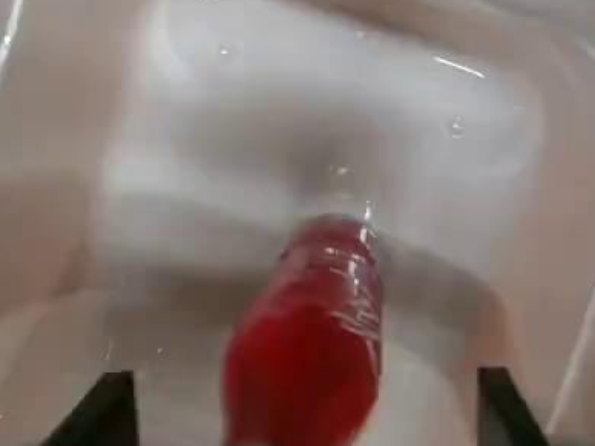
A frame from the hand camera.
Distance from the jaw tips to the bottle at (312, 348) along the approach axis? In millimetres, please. About 17 millimetres
